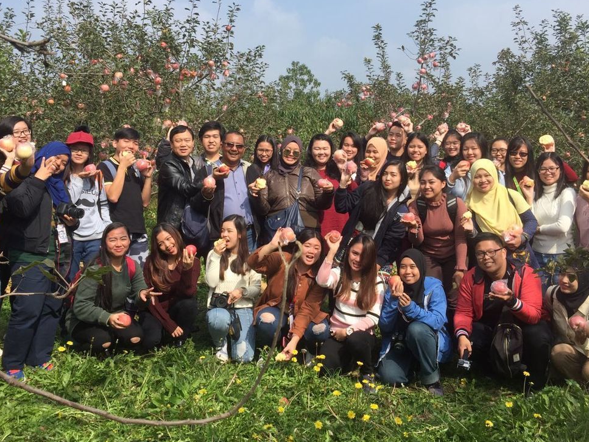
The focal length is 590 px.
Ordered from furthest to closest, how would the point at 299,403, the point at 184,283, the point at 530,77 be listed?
1. the point at 530,77
2. the point at 184,283
3. the point at 299,403

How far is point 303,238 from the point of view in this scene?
420cm

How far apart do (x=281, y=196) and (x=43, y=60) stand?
3.41 m

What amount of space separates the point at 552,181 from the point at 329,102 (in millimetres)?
9775

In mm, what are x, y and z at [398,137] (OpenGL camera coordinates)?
(904, 726, -5124)

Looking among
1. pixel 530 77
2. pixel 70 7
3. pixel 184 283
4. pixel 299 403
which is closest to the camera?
pixel 299 403

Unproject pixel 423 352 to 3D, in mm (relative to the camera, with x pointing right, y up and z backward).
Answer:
(833, -843, -3862)

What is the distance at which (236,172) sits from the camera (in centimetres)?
477

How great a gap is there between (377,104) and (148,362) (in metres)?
6.59

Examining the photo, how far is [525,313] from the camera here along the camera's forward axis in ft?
12.6

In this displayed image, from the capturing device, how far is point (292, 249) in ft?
14.5

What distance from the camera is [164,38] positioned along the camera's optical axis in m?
6.73

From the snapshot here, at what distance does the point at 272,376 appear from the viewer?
3.91 m

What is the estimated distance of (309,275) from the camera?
431 centimetres

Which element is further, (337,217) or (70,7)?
(70,7)

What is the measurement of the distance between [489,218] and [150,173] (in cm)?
263

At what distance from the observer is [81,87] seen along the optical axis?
6.20m

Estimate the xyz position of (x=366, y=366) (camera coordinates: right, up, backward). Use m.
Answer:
(0.50, -1.00, -4.13)

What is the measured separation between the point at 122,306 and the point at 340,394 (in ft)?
5.68

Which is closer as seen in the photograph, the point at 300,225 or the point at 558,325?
the point at 558,325

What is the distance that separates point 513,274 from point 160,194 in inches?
108

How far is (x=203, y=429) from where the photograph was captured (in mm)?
3147
